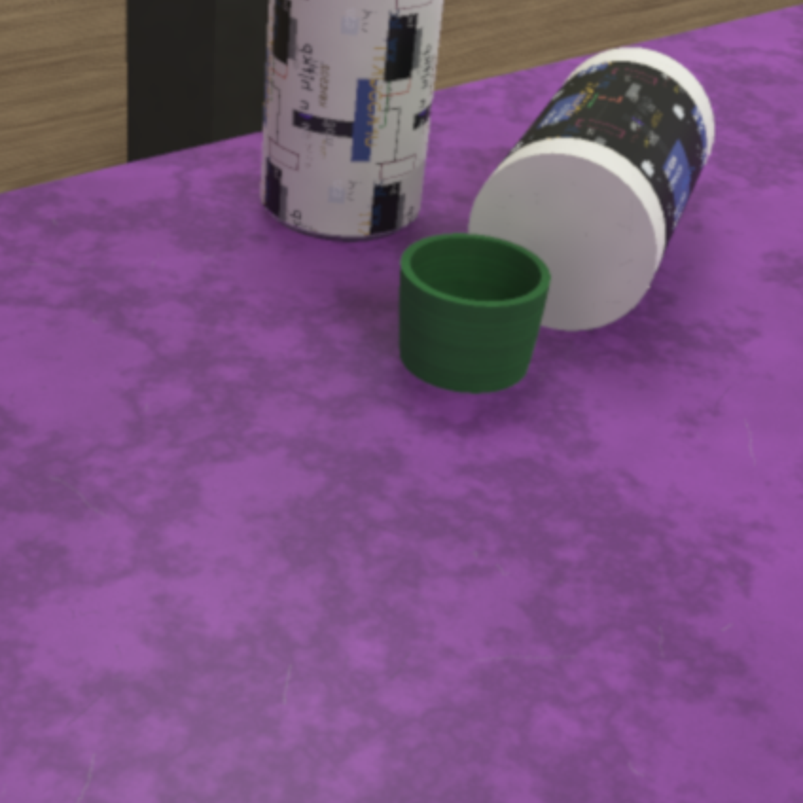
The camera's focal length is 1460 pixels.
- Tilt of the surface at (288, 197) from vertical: 0°
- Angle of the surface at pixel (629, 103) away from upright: 80°
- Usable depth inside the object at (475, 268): 34 millimeters
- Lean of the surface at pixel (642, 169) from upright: 52°
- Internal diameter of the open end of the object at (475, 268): 45 millimeters
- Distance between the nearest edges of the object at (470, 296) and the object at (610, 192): 9 millimeters
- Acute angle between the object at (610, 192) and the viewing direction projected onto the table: 16°
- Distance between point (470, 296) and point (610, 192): 63 millimeters
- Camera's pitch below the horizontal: 34°
